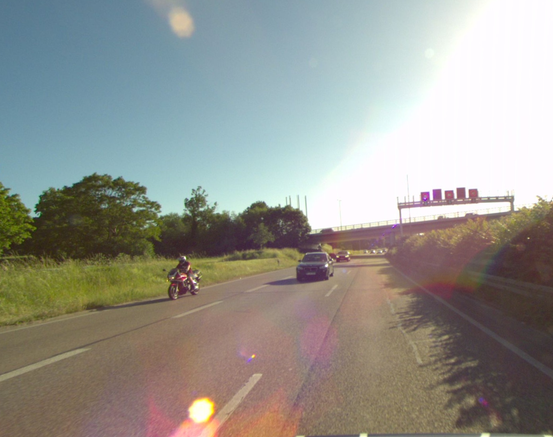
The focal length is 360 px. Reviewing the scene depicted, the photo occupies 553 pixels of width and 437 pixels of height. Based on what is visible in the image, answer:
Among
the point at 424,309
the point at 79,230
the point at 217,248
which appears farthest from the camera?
the point at 217,248

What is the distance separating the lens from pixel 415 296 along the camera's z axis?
11.7 metres

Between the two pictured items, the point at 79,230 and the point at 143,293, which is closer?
the point at 143,293

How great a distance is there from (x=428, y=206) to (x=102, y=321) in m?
48.3

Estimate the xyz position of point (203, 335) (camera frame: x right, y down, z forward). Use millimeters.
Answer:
(-1427, 2495, 8021)

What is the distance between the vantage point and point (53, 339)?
917cm

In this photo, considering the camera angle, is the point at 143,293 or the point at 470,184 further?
the point at 470,184

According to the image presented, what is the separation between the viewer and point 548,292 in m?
6.24

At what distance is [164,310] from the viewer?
12481mm

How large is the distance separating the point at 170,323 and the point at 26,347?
270 centimetres

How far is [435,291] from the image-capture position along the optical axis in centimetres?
1258

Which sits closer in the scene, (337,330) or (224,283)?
(337,330)

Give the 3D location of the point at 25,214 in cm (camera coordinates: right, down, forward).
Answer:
(-2354, -6, 4297)

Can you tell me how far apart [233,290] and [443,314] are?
11.3 meters

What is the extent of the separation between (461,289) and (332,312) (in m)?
4.61

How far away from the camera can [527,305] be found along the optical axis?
6.32 meters

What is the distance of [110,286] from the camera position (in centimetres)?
1878

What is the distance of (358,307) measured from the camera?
33.9 ft

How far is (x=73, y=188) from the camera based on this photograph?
61806mm

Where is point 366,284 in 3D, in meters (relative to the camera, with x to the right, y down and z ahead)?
(4.47, 3.19, 16.87)

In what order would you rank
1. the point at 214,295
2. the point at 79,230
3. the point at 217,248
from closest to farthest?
1. the point at 214,295
2. the point at 79,230
3. the point at 217,248

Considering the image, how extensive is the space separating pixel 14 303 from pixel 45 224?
57515 mm

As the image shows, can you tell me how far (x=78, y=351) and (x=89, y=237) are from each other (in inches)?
2386
